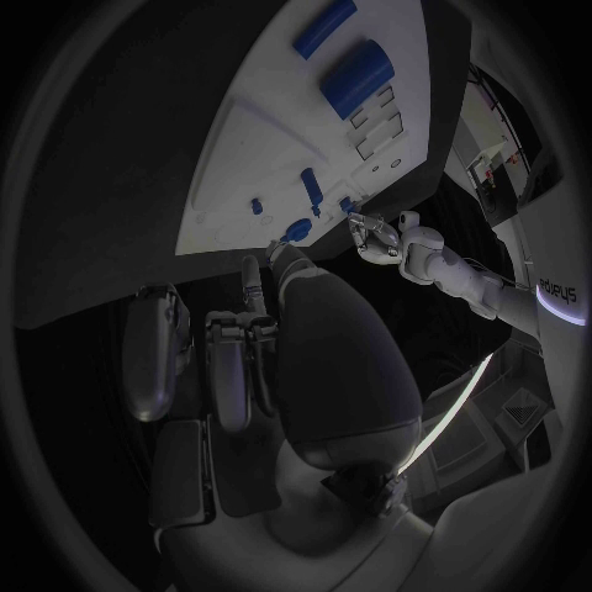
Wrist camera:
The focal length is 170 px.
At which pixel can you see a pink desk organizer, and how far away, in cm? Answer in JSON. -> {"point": null, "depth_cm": null}
